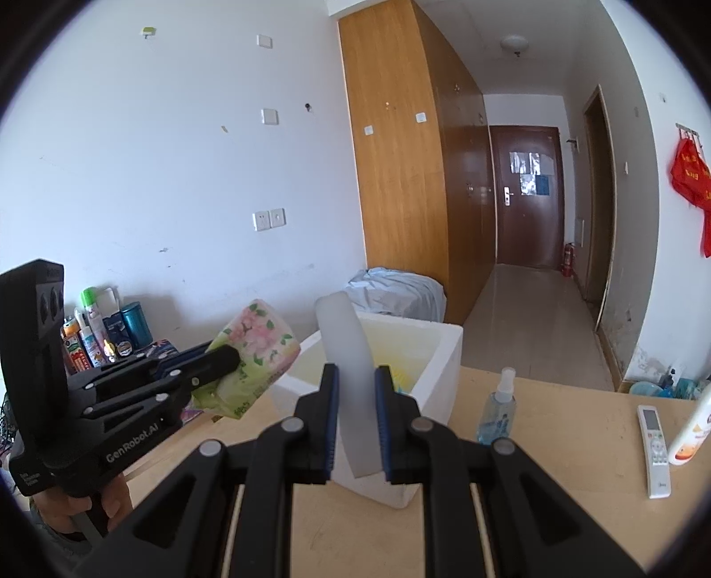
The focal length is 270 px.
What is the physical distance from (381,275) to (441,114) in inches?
43.71

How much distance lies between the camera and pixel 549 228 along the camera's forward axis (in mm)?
2943

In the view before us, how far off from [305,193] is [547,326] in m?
2.099

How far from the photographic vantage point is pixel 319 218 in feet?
4.755

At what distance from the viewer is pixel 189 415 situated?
41.8 centimetres

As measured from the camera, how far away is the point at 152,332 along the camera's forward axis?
79.6cm

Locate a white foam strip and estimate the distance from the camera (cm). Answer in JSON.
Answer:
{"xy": [347, 356], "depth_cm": 13.2}

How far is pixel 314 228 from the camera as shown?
56.39 inches

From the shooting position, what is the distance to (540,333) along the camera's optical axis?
1.799 metres

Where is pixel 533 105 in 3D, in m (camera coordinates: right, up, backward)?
(2.389, 2.660, -2.348)

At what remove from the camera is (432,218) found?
1.508 meters

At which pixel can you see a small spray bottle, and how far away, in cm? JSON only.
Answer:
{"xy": [498, 409], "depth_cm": 28.1}

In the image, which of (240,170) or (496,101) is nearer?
(240,170)

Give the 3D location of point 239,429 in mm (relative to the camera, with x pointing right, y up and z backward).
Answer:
(-198, -214, -395)

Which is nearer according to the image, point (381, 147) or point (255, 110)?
point (255, 110)

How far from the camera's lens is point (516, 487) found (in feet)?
0.160

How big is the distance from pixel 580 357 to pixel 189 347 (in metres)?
2.320

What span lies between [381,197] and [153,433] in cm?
173.2

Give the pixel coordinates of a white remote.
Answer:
[653, 449]

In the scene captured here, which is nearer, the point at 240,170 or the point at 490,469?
the point at 490,469
